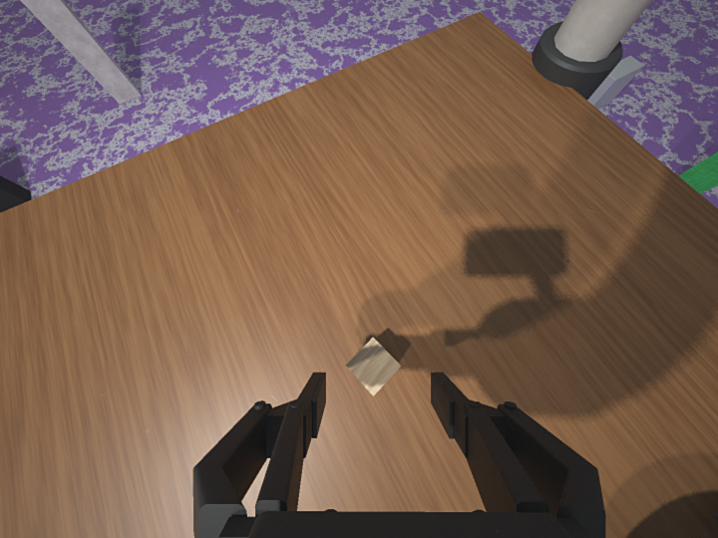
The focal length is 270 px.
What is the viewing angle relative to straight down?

approximately 20 deg

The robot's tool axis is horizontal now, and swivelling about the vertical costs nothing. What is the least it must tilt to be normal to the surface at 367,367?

approximately 90 deg

